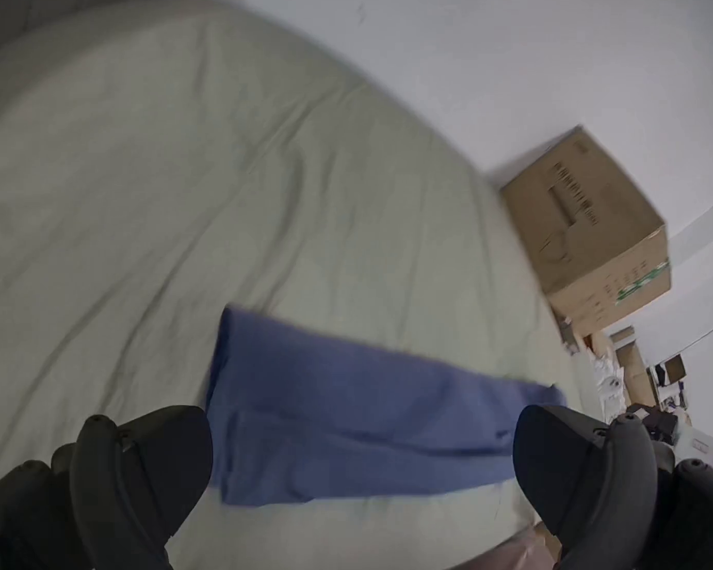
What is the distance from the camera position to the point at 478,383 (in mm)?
383

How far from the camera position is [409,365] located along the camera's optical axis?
12.34 inches

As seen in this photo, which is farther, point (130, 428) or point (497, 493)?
point (497, 493)

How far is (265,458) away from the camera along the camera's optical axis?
18.5 centimetres

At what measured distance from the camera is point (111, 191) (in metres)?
0.19

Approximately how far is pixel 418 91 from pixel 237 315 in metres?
1.02

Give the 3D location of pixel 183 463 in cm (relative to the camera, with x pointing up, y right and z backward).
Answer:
(-5.0, -4.8, -6.3)

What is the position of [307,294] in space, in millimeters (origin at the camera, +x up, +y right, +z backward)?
(-9, -47, -275)

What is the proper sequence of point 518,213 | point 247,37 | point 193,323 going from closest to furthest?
point 193,323 < point 247,37 < point 518,213

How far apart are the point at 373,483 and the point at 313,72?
0.72 m

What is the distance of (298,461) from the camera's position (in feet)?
0.65

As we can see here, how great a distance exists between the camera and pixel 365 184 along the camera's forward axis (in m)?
0.43

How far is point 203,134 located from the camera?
274 mm

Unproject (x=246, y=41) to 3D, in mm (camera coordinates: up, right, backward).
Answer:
(489, -226, -430)

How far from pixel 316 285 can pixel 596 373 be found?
3.295 ft

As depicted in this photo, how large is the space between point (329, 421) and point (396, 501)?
111 mm

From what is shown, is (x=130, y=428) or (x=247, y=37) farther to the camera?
(x=247, y=37)

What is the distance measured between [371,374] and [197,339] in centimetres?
16.2

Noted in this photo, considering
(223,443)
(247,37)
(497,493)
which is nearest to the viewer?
(223,443)

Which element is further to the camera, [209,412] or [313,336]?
[313,336]

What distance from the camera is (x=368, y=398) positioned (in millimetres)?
261

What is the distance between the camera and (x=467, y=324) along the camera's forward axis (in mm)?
435

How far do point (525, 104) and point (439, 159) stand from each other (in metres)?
0.55
